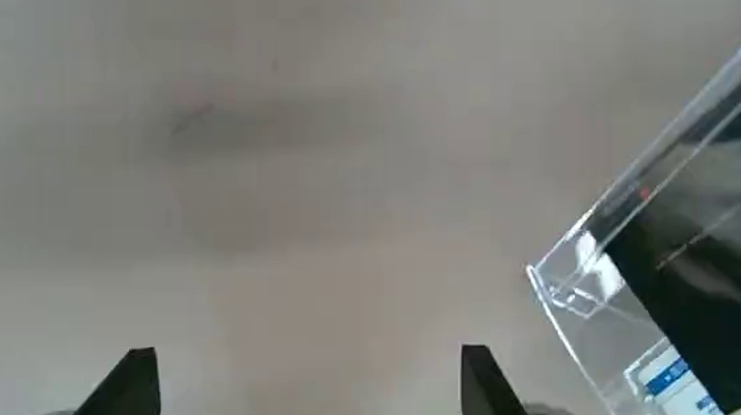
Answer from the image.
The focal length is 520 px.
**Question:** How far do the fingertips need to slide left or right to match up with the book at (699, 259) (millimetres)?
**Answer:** About 228 millimetres to the right, I think.

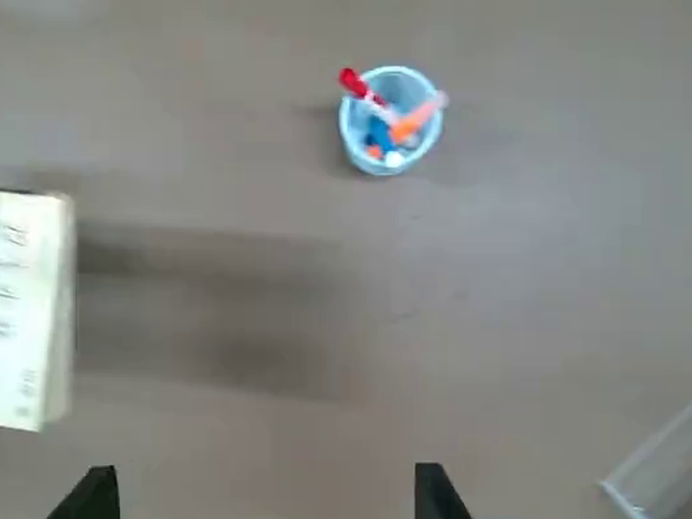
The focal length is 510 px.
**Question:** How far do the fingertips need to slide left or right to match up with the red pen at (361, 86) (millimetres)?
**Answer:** About 63 millimetres to the right, I think.

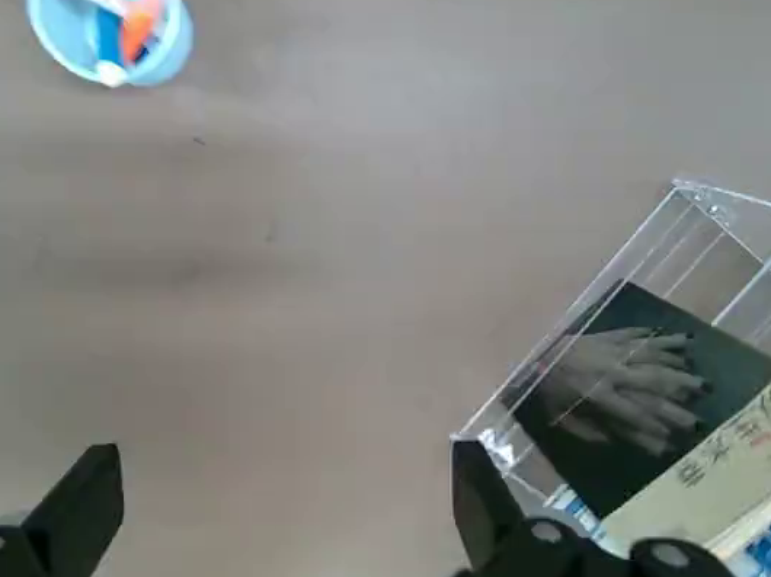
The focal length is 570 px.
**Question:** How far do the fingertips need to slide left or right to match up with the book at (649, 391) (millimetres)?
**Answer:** About 256 millimetres to the right, I think.

